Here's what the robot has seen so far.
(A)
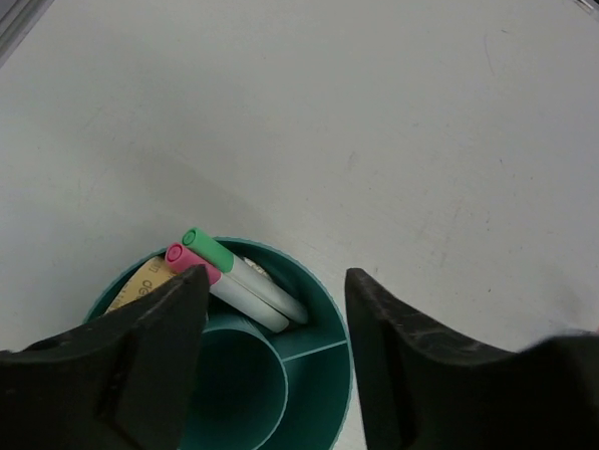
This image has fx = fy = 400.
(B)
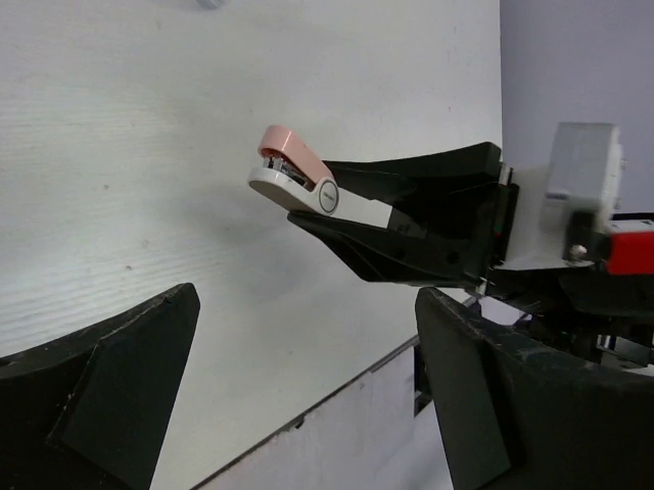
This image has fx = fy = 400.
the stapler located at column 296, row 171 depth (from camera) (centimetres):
24.8
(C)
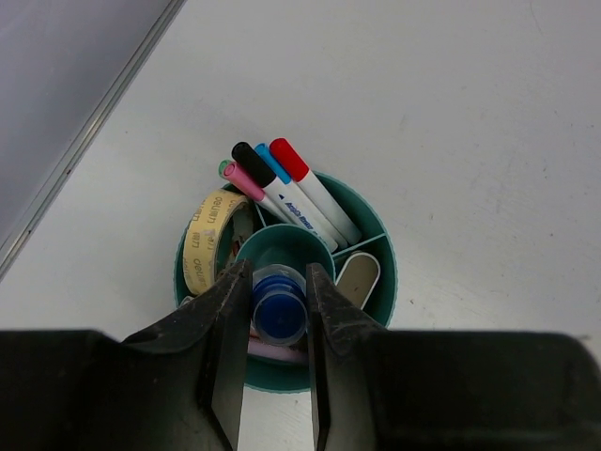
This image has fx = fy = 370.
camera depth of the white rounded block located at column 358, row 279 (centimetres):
27.0
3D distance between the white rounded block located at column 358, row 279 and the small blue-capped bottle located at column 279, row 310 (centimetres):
15.6
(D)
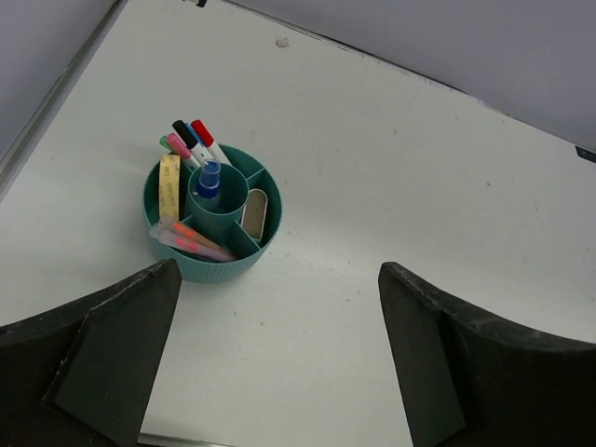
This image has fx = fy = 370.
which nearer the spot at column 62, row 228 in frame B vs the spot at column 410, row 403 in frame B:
spot at column 62, row 228 in frame B
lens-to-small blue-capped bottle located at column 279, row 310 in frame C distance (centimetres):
12.3
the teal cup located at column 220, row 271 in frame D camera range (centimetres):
38.6
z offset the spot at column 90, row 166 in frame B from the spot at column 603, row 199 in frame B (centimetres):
8.7
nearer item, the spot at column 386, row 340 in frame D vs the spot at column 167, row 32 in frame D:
spot at column 386, row 340 in frame D
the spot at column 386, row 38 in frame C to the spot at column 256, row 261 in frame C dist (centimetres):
27.9
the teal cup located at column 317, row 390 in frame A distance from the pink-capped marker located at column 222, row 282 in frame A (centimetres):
11.0
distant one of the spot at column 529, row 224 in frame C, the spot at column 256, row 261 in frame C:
spot at column 529, row 224 in frame C
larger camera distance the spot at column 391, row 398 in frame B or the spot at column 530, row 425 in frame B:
spot at column 391, row 398 in frame B
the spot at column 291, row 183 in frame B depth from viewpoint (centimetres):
23.9
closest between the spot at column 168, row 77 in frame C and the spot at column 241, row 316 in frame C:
spot at column 241, row 316 in frame C
